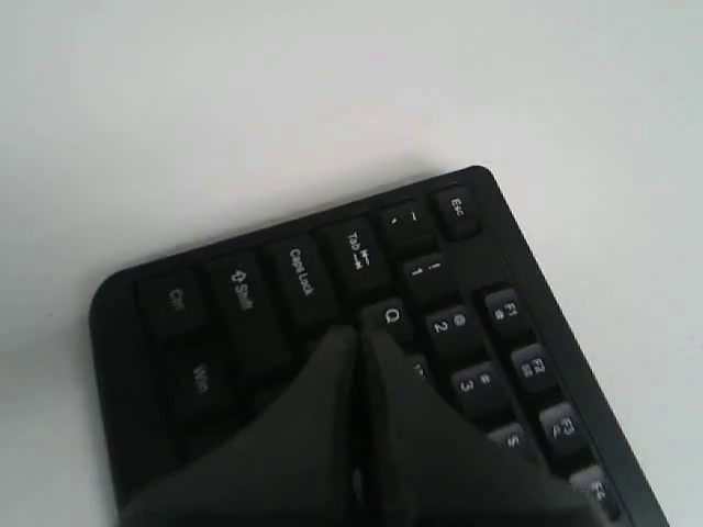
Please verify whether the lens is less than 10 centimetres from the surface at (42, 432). No
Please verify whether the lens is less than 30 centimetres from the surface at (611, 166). Yes
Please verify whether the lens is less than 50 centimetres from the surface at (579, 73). Yes
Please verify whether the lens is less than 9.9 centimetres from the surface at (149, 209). No
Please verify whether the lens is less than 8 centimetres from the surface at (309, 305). No
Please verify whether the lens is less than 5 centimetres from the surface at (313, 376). No
